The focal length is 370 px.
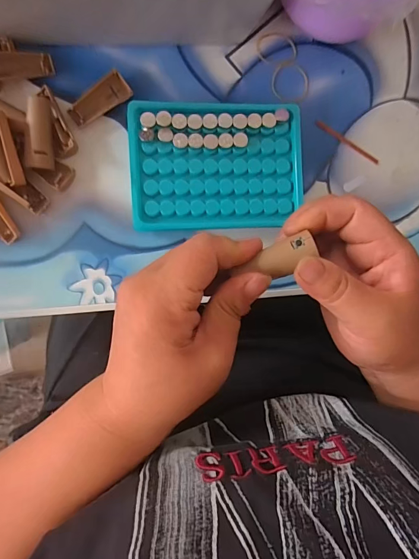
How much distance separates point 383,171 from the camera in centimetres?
32.1

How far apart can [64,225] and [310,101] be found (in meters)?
0.226

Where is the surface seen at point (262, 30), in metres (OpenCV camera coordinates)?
(0.044, -0.206, 0.305)

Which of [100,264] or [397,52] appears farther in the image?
[397,52]

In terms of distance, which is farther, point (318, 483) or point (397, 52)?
point (397, 52)

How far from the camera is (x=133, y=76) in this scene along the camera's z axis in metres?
0.287

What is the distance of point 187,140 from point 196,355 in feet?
0.554

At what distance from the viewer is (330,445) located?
21.1 centimetres

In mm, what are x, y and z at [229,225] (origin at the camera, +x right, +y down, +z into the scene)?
(16, -43, 288)

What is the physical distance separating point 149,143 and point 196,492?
9.08 inches

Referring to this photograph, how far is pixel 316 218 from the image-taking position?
0.674ft

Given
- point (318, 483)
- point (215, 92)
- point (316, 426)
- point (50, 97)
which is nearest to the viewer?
point (318, 483)

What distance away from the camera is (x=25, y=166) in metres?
0.263

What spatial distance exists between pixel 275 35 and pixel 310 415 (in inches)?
11.79

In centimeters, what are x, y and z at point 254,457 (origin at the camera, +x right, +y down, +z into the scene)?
(2.5, 9.9, 20.4)

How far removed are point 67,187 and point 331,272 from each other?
0.657ft

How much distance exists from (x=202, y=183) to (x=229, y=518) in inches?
8.55

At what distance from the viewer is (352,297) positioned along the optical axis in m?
0.198

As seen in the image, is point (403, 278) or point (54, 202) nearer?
point (403, 278)

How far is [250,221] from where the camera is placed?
0.290 metres

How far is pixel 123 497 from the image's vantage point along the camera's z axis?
0.620 ft

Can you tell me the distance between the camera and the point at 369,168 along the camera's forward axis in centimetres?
32.0

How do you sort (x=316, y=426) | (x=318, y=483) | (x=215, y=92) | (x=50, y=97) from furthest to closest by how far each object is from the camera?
(x=215, y=92) → (x=50, y=97) → (x=316, y=426) → (x=318, y=483)
